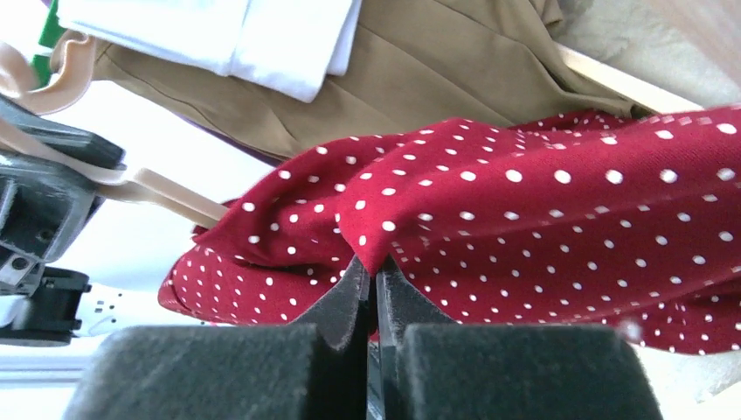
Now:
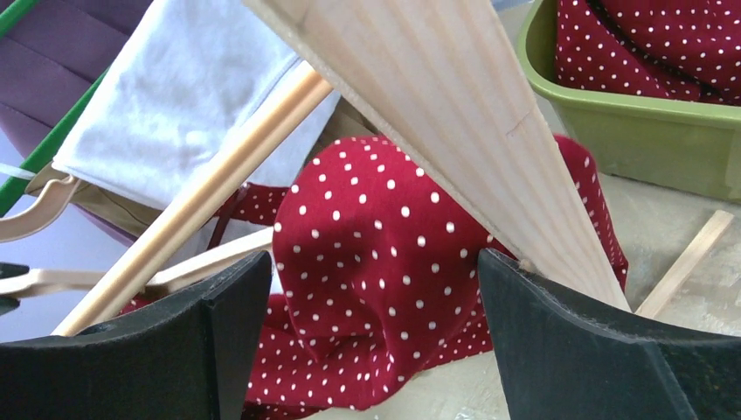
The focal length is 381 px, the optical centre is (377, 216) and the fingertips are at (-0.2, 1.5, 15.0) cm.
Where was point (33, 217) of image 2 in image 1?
[67, 86]
